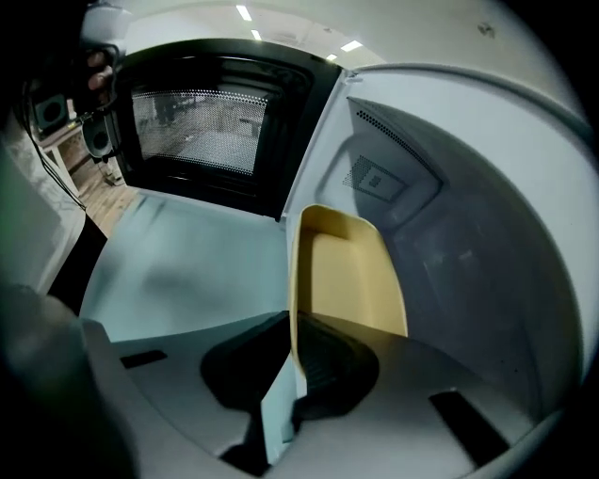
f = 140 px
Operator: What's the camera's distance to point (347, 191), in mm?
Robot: Close to 231 mm.
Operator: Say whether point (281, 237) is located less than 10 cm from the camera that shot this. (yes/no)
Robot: no
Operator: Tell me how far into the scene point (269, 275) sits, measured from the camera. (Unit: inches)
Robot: Roughly 8.2 in from the viewpoint.
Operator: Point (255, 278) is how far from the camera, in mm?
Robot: 199 mm or so.
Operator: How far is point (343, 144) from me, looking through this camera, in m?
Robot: 0.156 m from the camera.
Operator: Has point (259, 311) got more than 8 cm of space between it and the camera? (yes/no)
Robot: yes
